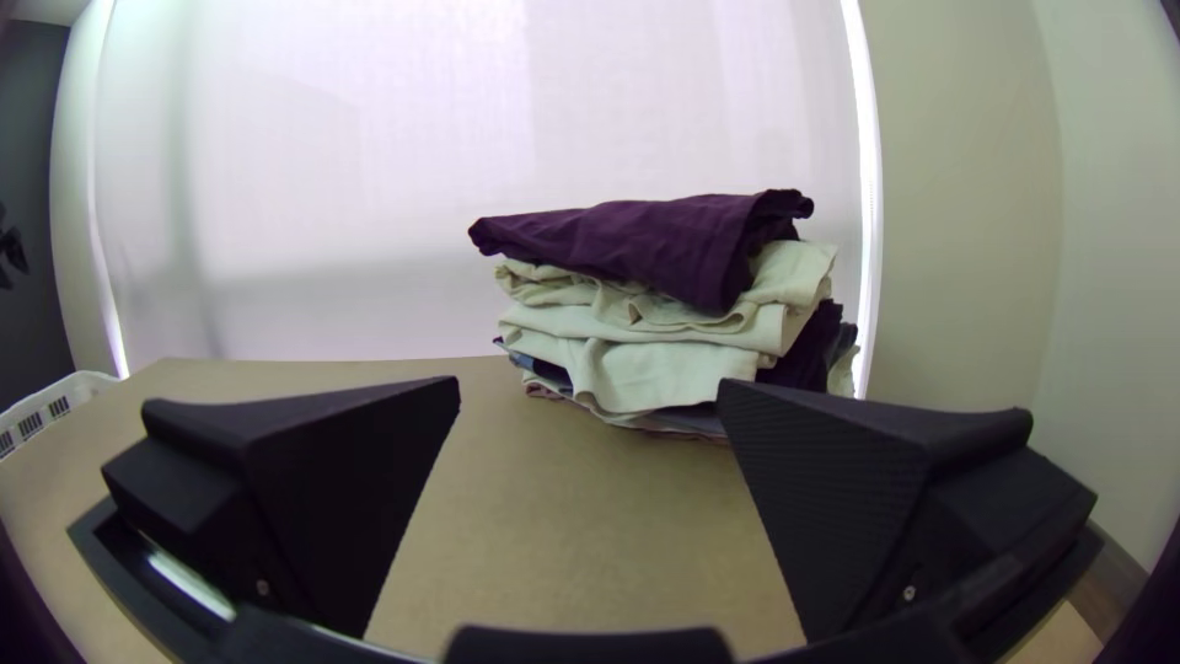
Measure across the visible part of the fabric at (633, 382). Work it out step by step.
Actual size ~ 5.4 cm
Endpoints: (631, 414), (637, 344)
Size in pixels = sqrt((637 - 631)**2 + (414 - 344)**2) = 70 px
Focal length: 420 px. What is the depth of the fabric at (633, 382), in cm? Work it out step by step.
Distance from the camera = focal length * actual size / size in pixels = 420 * 5.4 / 70 = 32.4 cm
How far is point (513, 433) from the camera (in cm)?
36.5
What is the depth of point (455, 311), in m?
0.66
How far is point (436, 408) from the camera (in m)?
0.09
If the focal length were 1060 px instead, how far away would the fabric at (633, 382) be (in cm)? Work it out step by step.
Distance from the camera = focal length * actual size / size in pixels = 1060 * 5.4 / 70 = 81.8 cm
